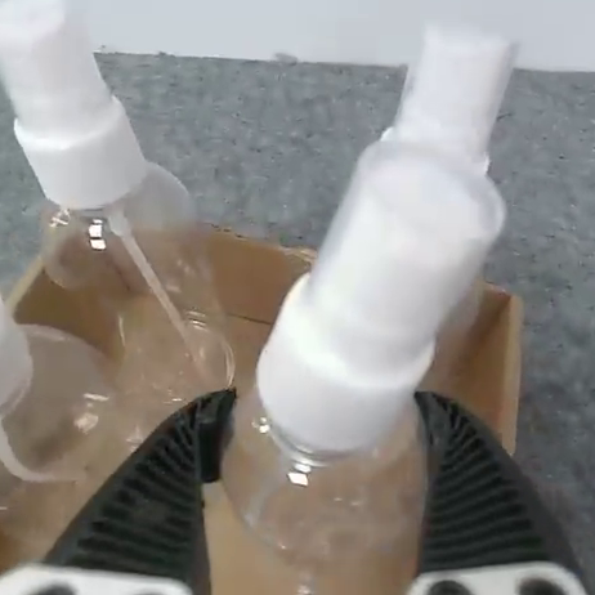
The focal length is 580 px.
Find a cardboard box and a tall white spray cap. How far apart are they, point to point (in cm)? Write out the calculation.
Cardboard box: at (255, 272), depth ≈ 24.2 cm
Tall white spray cap: at (72, 128), depth ≈ 13.7 cm
Difference in the image plane ≈ 4.0 cm
Depth difference = 24.2 - 13.7 = 10.5 cm
Straight-line distance = sqrt(difference in the image plane^2 + depth difference^2) = sqrt(4.0^2 + 10.5^2) = 11.2 cm
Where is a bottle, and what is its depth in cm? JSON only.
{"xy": [124, 233], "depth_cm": 16.4}
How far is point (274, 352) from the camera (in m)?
0.097
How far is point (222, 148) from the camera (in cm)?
33.5
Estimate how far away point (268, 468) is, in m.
0.108
